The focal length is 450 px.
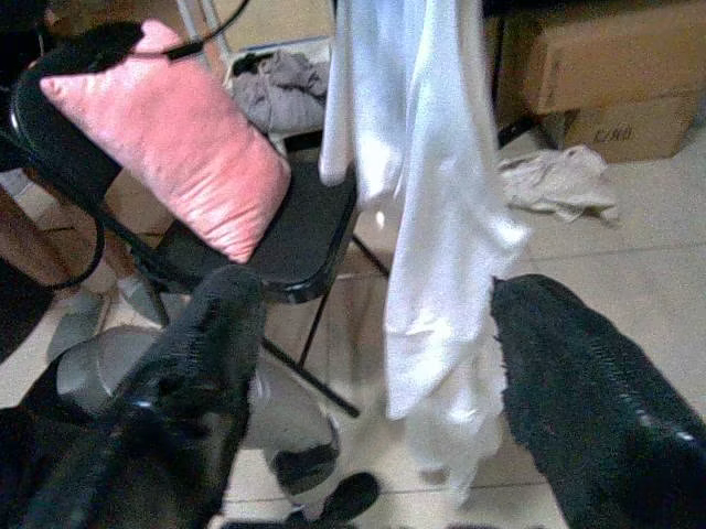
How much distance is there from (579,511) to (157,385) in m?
0.069

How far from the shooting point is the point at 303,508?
739 millimetres

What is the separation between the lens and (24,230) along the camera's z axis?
1195 millimetres

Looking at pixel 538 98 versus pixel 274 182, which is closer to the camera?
pixel 274 182

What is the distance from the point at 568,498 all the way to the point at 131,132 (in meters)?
0.773

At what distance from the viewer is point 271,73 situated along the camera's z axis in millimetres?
1386

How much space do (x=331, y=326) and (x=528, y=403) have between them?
3.475 feet

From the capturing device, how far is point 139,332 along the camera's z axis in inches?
14.54

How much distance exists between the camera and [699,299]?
0.980m

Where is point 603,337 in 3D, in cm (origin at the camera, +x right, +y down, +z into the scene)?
(4.0, 1.2, 7.0)

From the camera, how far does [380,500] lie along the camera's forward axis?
2.698 feet

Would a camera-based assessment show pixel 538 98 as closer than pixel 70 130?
No

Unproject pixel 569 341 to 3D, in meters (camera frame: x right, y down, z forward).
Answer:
(0.036, 0.013, 0.072)

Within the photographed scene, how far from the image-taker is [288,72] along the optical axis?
1.345 metres

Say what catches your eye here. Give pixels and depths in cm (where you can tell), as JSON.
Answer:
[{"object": "black chair", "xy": [286, 238], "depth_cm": 83.6}, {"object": "pink cushion", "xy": [166, 133], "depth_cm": 72.5}, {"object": "shirt", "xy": [426, 187]}]

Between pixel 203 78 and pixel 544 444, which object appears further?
pixel 203 78

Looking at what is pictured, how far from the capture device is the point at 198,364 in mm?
67

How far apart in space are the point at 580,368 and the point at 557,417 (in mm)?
11
